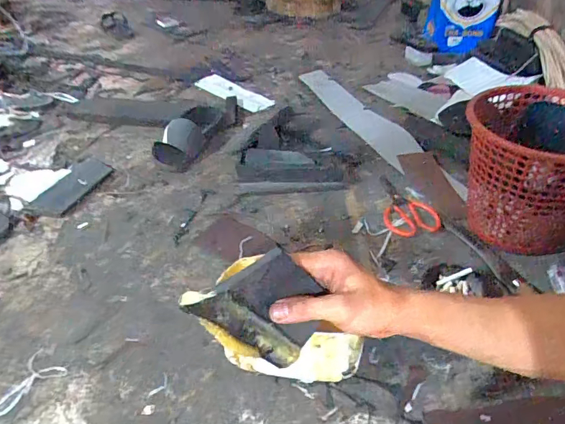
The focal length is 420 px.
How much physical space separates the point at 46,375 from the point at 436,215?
69.6 cm

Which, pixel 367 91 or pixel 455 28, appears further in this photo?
pixel 455 28

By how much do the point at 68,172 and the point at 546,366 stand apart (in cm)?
98.7

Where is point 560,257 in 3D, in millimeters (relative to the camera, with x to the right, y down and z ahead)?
(516, 85, 737)

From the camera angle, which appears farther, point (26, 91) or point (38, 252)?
point (26, 91)

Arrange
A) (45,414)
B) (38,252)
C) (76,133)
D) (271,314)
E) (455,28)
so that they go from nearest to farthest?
(271,314)
(45,414)
(38,252)
(76,133)
(455,28)

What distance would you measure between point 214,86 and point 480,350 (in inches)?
44.12

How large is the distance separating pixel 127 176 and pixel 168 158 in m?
0.098

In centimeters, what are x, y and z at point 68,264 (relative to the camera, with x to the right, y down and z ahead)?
(-37.4, 9.3, 77.8)

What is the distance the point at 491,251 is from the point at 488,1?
3.517 ft

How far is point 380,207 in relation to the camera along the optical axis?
84.6cm

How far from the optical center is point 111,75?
1.423m

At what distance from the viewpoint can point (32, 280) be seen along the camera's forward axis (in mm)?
756

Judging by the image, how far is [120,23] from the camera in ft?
5.851

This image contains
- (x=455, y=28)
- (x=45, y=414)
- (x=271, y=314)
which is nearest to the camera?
(x=271, y=314)

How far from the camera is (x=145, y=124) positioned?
1.259 m

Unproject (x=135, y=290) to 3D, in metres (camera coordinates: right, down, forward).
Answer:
(-0.244, 0.132, 0.731)

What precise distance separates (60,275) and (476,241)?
73.6cm

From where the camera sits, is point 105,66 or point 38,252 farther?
point 105,66

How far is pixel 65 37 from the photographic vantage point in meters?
1.752

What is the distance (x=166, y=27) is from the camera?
73.07 inches

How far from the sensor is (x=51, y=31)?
5.880ft

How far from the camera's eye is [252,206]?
0.898 metres
